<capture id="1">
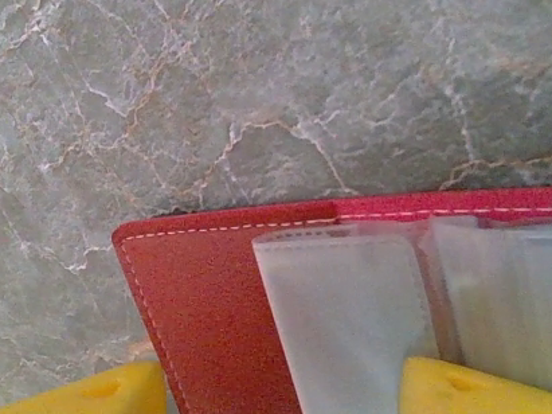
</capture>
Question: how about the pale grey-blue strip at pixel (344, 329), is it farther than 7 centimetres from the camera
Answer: Yes

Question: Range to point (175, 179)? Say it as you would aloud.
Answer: Twelve centimetres

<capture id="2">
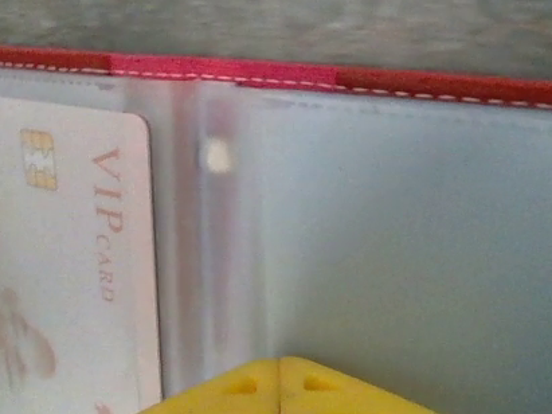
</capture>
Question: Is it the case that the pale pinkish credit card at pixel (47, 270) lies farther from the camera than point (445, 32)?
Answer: Yes

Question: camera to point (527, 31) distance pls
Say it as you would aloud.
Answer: Seven centimetres

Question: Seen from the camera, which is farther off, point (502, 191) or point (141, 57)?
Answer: Point (141, 57)

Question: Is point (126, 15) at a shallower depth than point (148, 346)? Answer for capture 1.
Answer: Yes

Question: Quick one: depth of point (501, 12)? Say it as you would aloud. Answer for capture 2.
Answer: Seven centimetres

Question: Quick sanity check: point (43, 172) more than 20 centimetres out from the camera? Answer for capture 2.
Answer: No

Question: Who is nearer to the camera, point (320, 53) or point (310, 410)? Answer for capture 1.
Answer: Point (320, 53)

